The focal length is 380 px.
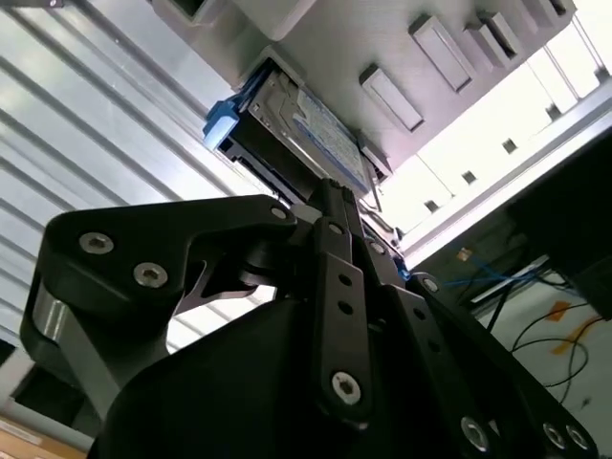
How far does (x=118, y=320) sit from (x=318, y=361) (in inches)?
1.51

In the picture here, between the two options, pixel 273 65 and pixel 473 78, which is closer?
pixel 273 65

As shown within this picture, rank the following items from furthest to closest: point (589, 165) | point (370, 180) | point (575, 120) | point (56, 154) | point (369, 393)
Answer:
point (589, 165), point (56, 154), point (575, 120), point (370, 180), point (369, 393)

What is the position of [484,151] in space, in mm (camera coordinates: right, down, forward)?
(150, -63, 315)

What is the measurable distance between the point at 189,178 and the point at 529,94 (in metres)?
0.285

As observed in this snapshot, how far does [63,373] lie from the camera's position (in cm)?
8.2

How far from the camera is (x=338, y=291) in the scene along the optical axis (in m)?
0.089

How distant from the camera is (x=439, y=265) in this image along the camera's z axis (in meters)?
1.333

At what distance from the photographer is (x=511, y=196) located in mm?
335

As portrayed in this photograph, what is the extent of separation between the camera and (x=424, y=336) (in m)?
0.087

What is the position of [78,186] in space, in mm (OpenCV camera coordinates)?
(-204, -36, 339)

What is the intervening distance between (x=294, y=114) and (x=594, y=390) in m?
1.892

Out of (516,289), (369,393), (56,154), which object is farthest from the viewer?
(516,289)

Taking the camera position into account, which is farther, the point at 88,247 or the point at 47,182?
the point at 47,182

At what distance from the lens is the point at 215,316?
16.34 inches

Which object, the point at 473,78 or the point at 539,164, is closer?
the point at 473,78

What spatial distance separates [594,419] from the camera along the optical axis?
5.186 ft

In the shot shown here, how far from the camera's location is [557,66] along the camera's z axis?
0.281 m

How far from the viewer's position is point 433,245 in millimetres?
362

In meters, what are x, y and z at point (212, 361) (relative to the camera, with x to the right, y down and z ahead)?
(-0.016, 0.024, 0.066)

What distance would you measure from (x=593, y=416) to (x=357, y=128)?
193.3cm

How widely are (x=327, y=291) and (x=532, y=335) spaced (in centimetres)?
157.2

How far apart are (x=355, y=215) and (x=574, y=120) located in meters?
0.265
